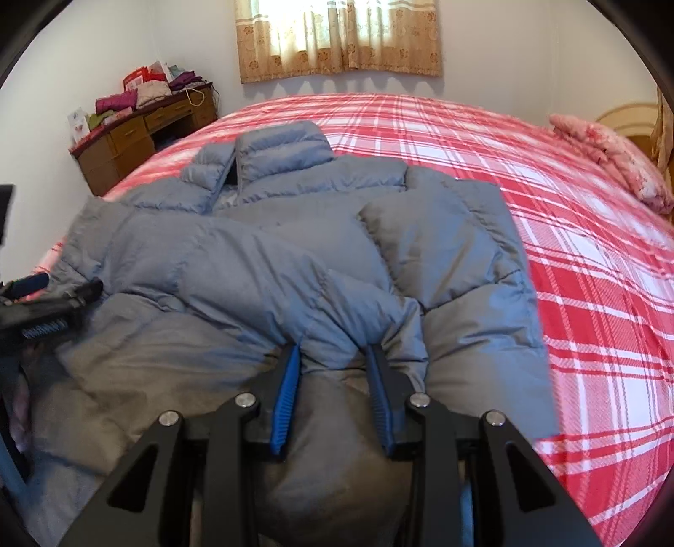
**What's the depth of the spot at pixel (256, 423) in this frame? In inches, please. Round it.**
Its depth is about 3 in.

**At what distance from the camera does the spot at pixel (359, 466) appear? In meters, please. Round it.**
It's 0.08 m away.

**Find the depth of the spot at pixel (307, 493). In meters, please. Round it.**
About 0.07 m.

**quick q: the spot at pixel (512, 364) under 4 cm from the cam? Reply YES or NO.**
NO

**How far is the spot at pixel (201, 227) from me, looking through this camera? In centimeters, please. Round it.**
Around 15 cm.

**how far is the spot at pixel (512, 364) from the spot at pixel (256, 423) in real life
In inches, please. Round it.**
Close to 4 in.

